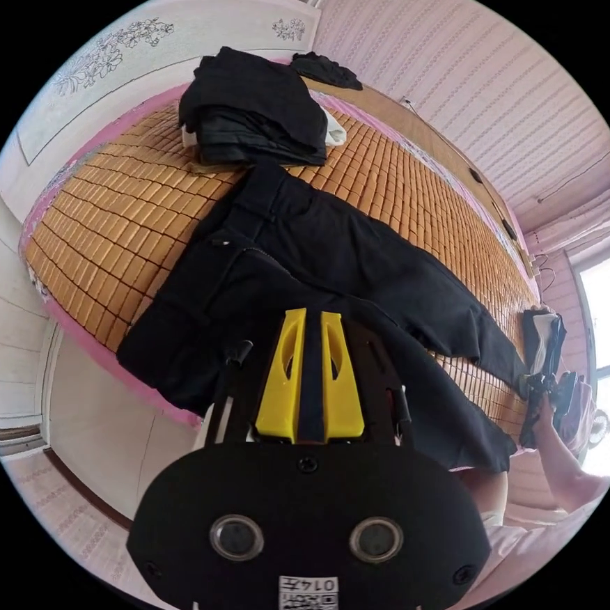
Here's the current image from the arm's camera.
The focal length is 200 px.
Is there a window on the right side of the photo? Yes, there is a bright window on the right side.
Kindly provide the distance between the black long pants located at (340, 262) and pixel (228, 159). 0.249 m
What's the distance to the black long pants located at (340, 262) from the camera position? 0.282 m
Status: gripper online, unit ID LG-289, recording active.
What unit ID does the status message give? The unit ID is LG-289.
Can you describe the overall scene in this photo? A wrist or hand-held gripper with yellow fingers is working over a bed covered with a tan tiled mat with pink edging. Dark clothing is spread out on the mat, with a folded stack of dark clothes further back. The room has pink striped walls, and a person's arm and a bright window are visible on the right.
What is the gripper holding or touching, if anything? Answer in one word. Clothing
